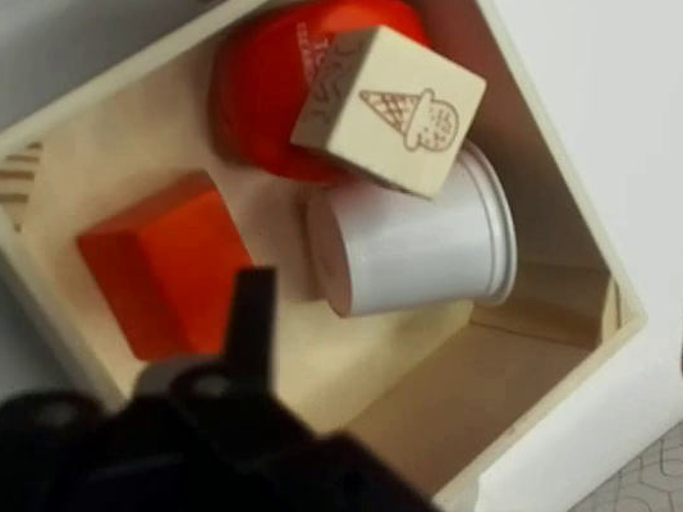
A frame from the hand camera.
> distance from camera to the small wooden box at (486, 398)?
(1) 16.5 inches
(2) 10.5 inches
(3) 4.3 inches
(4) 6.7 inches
(2)
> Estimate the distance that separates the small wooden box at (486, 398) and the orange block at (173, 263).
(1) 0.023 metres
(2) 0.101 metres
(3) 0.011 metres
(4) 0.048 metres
(2)
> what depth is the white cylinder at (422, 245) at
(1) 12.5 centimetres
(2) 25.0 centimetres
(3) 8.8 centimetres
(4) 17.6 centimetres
(2)
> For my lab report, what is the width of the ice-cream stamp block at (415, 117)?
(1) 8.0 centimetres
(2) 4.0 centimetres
(2)
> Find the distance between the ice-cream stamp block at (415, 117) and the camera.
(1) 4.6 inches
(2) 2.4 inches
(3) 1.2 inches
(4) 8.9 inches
(4)
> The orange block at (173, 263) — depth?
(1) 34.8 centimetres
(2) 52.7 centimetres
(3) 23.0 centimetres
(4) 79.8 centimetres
(3)
